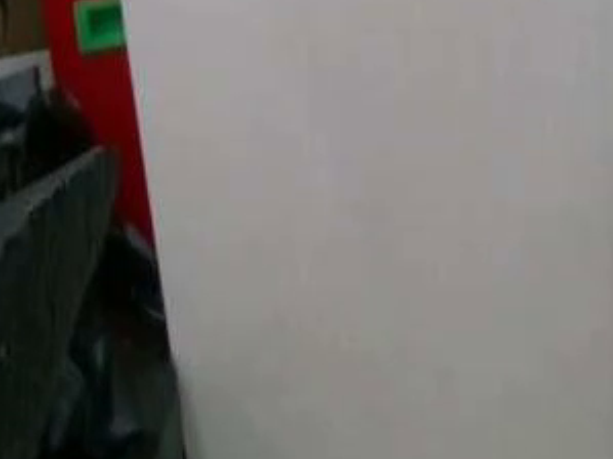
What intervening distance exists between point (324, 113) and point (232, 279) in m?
0.120

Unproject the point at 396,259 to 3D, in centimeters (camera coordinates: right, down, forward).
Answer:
(6.5, 1.5, 47.3)

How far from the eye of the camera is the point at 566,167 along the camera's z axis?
17.06 inches

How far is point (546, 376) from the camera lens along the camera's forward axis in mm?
466

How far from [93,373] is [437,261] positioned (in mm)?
255

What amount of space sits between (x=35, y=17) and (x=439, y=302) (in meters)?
0.620

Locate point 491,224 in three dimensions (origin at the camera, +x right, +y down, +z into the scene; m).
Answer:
(0.127, -0.003, 0.453)

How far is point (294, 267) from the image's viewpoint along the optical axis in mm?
492

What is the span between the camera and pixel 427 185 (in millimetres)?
457

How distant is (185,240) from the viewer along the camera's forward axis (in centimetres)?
50.6

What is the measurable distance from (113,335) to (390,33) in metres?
0.270

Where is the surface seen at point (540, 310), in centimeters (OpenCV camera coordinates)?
(16.2, 4.1, 45.7)

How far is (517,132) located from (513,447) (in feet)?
0.566

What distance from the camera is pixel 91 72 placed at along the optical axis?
2.278 ft

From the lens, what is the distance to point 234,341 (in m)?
0.516

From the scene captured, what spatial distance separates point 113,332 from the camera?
0.521 metres

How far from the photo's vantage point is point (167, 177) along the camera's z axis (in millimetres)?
498

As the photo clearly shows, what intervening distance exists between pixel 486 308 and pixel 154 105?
263 mm
